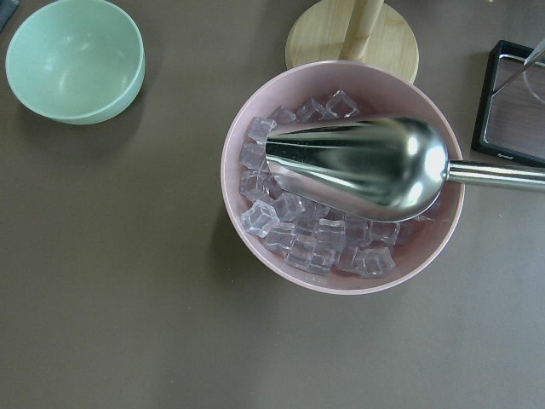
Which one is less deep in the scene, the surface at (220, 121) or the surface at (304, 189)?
surface at (304, 189)
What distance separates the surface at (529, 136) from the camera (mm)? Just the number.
432
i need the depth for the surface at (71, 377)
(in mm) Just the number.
370
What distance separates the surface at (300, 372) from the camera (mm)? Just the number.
375
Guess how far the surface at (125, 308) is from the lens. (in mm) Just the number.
385
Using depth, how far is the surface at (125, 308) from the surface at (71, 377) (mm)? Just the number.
78
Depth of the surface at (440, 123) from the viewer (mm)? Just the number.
345
